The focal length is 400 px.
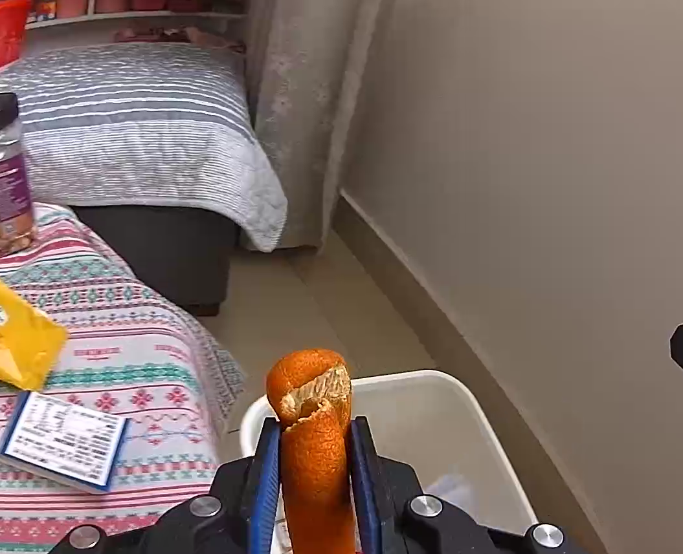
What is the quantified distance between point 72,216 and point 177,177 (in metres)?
0.139

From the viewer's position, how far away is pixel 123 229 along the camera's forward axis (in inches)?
18.58

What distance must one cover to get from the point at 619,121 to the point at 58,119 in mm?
711

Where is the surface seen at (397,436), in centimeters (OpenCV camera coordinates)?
(6.3, 17.2, 40.7)

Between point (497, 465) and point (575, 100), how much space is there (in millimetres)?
498

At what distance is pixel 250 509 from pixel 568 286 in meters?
0.579

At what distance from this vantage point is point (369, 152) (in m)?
0.879

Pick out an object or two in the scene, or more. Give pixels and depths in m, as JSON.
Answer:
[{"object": "orange peel", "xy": [314, 456], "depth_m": 0.098}]

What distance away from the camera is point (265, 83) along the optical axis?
23.43 inches

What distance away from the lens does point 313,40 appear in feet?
1.844

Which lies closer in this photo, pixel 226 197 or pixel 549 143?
pixel 226 197

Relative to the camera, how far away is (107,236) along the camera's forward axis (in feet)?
1.530

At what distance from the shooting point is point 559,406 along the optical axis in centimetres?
54.4

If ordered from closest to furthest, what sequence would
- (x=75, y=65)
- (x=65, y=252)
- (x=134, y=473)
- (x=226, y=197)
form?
(x=134, y=473) → (x=65, y=252) → (x=226, y=197) → (x=75, y=65)

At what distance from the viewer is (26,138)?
1.130 feet

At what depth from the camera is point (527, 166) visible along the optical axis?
1.843ft

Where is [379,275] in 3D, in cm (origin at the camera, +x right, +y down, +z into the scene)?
(8.5, -0.4, 88.5)

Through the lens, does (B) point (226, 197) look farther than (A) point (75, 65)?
No
